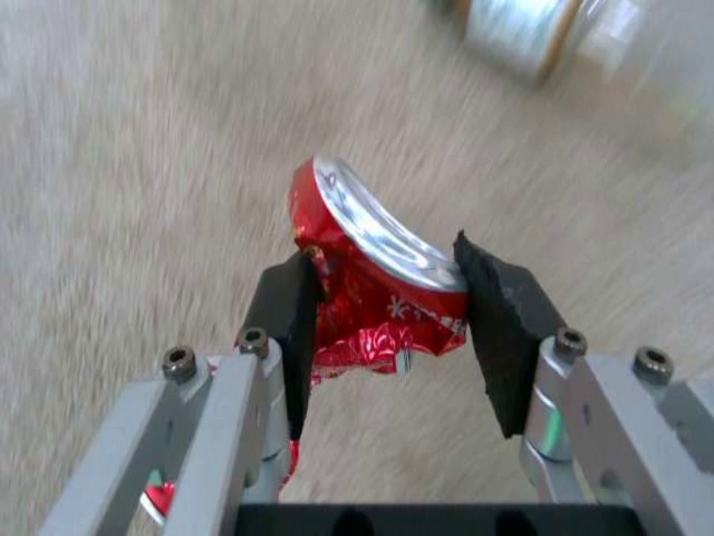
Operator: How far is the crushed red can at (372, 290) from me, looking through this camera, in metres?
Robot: 0.113 metres.
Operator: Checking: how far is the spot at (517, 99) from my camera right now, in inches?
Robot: 8.9 inches.
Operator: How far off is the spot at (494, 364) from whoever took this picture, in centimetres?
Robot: 10.1 centimetres.
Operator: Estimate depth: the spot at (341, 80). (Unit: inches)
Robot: 10.1 inches.
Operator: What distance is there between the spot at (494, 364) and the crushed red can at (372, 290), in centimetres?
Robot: 3.9 centimetres.
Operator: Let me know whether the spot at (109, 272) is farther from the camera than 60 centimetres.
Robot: No.
